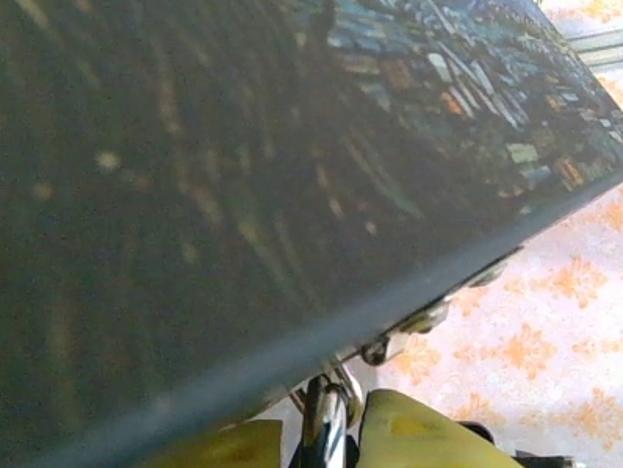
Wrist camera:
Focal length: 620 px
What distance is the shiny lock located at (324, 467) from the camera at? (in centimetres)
7.2
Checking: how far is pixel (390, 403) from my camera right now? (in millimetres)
88
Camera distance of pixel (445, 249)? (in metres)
0.072
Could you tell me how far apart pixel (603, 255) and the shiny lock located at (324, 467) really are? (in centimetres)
67.7
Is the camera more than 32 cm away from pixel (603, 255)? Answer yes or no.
Yes
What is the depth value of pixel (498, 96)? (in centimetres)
9.5
